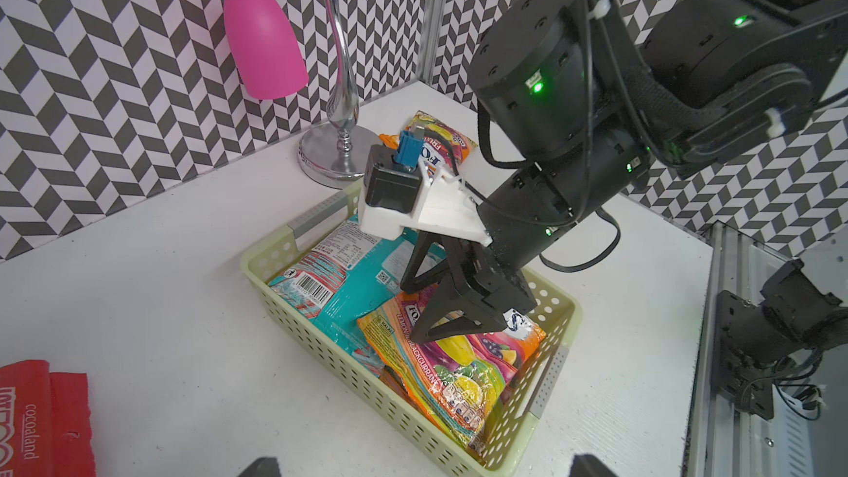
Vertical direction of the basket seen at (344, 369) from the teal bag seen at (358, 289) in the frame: down
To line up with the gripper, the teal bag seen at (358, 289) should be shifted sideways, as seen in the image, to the right.
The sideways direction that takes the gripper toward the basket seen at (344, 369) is left.
